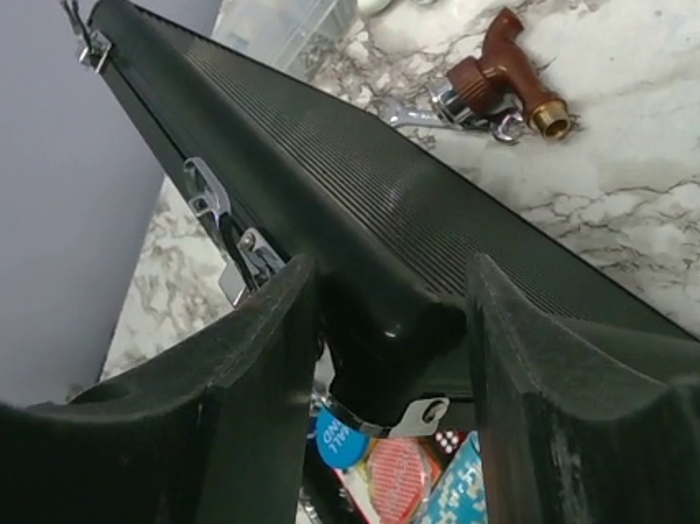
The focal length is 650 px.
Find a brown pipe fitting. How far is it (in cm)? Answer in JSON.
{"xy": [501, 73], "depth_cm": 42.5}
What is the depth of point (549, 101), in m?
0.396
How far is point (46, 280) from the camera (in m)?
0.767
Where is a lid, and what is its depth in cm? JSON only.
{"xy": [340, 445], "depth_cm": 41.5}
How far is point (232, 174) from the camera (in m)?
0.189
